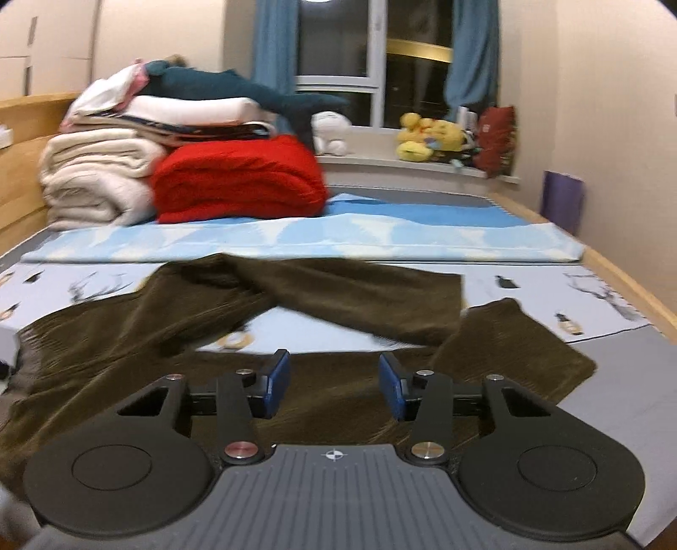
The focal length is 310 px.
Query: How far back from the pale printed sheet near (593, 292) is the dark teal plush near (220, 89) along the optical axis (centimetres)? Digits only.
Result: 23.3
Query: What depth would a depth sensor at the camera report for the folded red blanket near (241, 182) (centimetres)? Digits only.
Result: 85.0
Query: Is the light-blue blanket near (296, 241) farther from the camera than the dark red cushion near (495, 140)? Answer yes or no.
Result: no
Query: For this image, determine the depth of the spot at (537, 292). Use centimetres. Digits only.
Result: 65.6
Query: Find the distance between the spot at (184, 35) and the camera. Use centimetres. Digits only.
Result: 100.8
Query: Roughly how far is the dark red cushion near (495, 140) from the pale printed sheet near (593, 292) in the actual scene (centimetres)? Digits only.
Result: 93.9
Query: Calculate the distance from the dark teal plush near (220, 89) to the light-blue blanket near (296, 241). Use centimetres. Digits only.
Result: 66.7
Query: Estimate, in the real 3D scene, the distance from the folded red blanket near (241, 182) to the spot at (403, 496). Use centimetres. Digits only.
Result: 91.7
